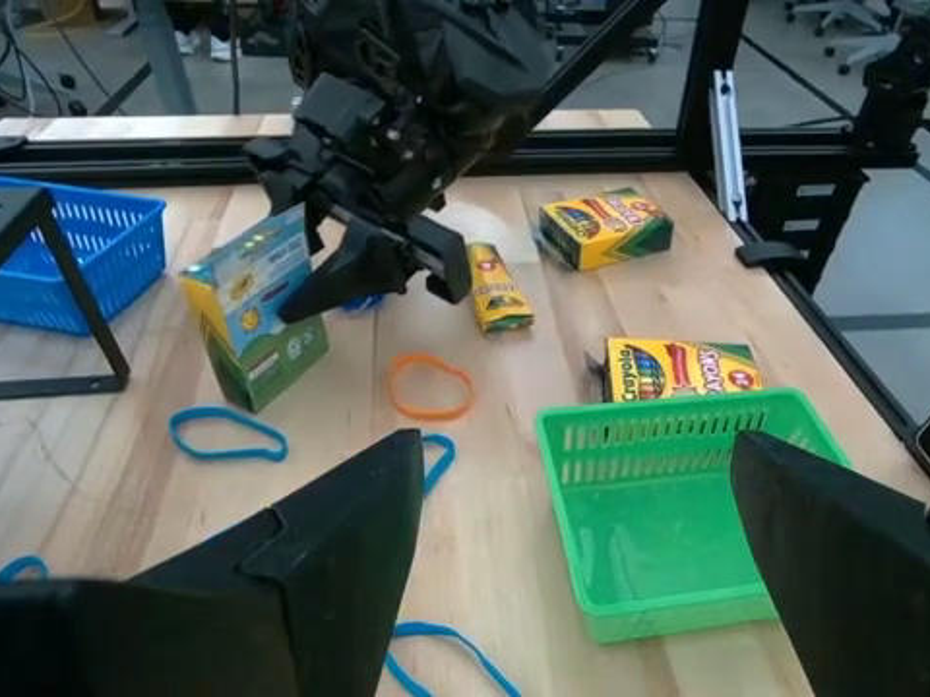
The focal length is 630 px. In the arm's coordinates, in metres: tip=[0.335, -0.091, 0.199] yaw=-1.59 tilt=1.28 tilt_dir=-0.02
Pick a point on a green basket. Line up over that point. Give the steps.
Green basket: at (640, 454)
Where the gripper would land: below the image
Error right in the image ~ 0.055 m
Error up in the image ~ 0.173 m
Image right, in the arm's axes = (cos(yaw), sin(yaw)) = (cos(-1.59), sin(-1.59)) = (-0.019, -1.000)
Image up, in the arm's axes = (-sin(yaw), cos(yaw)) = (1.000, -0.019)
Move = error right * image right + error up * image up = 0.055 * (-0.019, -1.000) + 0.173 * (1.000, -0.019) = (0.172, -0.058) m
New position = tip + move = (0.335, -0.091) + (0.172, -0.058) = (0.507, -0.149) m
Distance to move = sqrt(0.172**2 + (-0.058)**2) = 0.182 m
Already lined up (within 0.02 m)? 0.182 >= 0.02, so no
